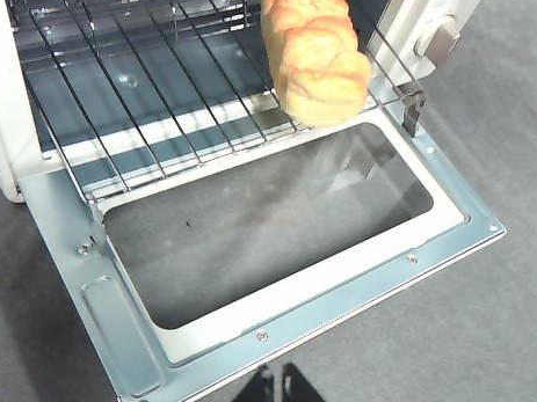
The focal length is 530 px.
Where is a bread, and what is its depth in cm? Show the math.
Position in the image: (320, 73)
Edge pixels: (269, 59), (356, 37)
Apparent size = √((356 − 269)² + (59 − 37)²) = 90 px
Real size ≈ 5.2 cm
Depth = focal length × real size / apparent size = 530 × 5.2 / 90 = 30.6 cm
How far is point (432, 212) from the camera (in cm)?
38.1
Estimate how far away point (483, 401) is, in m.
0.365
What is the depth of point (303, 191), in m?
0.411
